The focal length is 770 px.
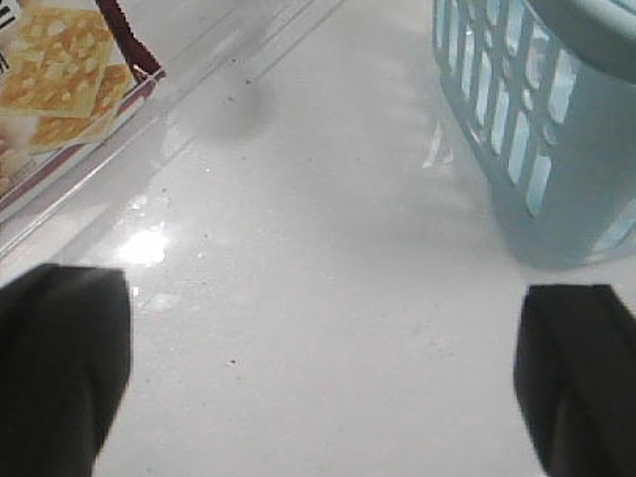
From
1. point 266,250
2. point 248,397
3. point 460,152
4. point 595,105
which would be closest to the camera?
point 595,105

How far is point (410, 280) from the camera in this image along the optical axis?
377mm

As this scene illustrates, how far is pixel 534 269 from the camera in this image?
379 mm

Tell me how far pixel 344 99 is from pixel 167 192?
0.11 m

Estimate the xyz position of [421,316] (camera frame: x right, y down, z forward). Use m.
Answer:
(0.049, 0.036, 0.368)

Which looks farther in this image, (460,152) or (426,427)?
(460,152)

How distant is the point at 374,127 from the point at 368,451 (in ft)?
0.57

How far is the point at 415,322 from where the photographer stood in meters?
0.37

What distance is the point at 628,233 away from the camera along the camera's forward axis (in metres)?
0.36

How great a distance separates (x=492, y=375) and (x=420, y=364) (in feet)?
0.11

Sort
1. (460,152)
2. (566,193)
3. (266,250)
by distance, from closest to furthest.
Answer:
(566,193)
(266,250)
(460,152)

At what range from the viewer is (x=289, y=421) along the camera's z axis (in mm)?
345

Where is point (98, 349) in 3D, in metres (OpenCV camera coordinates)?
(-0.029, 0.014, 0.106)

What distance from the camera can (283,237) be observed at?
0.39 m

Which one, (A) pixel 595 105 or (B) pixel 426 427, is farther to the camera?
(B) pixel 426 427

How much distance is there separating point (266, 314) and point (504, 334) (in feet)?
0.36

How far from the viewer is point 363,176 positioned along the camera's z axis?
0.41 m

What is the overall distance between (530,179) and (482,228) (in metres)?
0.05

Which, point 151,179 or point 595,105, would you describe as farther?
point 151,179

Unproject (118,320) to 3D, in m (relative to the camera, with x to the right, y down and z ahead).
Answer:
(-0.029, 0.012, 0.115)

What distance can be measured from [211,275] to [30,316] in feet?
0.93

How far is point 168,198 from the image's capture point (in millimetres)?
401

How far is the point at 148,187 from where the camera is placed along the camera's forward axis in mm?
405
